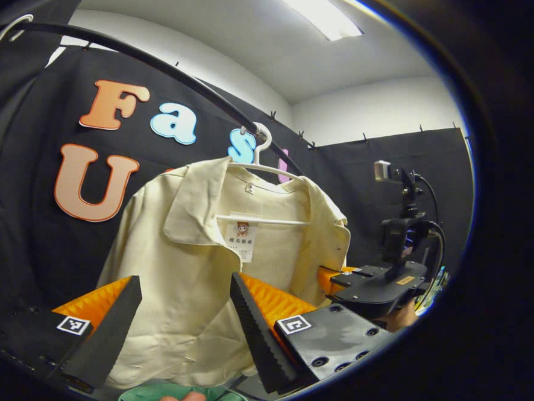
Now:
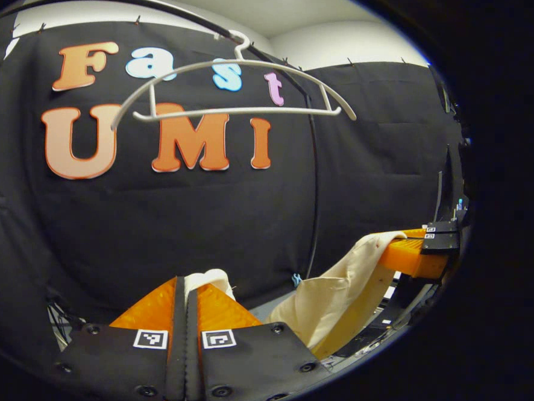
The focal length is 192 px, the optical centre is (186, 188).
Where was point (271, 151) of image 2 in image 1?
hidden
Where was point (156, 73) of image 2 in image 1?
[176, 135]
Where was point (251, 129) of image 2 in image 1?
hidden
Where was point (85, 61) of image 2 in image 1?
[116, 102]
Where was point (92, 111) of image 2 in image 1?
[109, 160]
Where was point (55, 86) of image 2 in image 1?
[82, 120]
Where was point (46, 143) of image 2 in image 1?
[58, 176]
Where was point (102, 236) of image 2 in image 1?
[84, 274]
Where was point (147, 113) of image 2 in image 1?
[159, 175]
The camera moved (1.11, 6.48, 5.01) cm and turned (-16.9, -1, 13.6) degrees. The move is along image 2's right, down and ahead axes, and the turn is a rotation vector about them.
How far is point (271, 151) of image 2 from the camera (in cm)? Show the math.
Match in image 1: hidden, so can't triangulate
Depth ≈ 90.7 cm
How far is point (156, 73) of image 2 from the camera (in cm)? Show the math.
Match in image 1: (176, 135)
Lens distortion: too large to triangulate
Depth ≈ 68.1 cm
